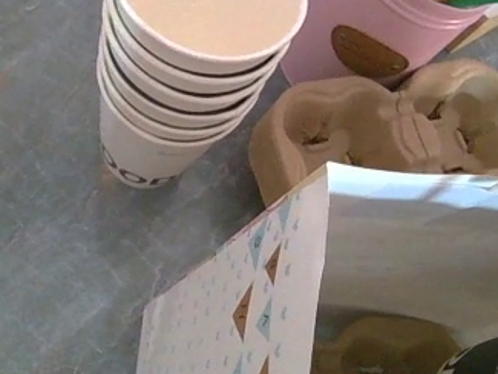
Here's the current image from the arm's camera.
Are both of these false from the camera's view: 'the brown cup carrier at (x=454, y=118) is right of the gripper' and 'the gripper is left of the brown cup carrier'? no
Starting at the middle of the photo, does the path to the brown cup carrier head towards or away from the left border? away from
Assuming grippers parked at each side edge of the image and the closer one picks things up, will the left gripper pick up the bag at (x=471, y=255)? no
